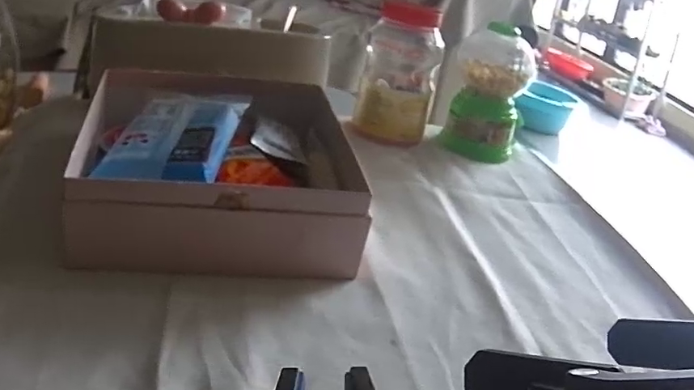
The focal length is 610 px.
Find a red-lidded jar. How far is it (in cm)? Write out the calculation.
Position in the image: (404, 45)
Edge pixels: (386, 142), (414, 4)
Apparent span = √((414 - 386)² + (142 - 4)²) = 141 px
Real span ≈ 14.8 cm
Depth = focal length · real span / apparent span = 610 · 14.8 / 141 = 64.0 cm
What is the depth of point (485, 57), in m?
0.624
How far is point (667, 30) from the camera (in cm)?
301.1
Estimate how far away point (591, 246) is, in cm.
52.5
